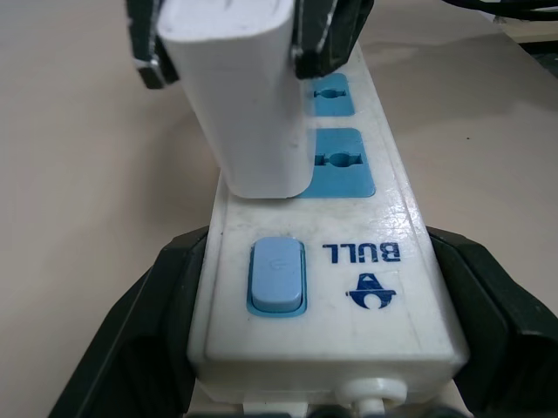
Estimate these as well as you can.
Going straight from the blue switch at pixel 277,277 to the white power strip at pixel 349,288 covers 1.6 centimeters.
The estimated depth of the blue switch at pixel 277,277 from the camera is 7.5 centimeters.
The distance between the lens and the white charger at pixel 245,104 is 6.2 centimeters.
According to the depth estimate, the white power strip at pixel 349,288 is 7.6 centimeters from the camera.
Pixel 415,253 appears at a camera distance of 8.1 centimeters.
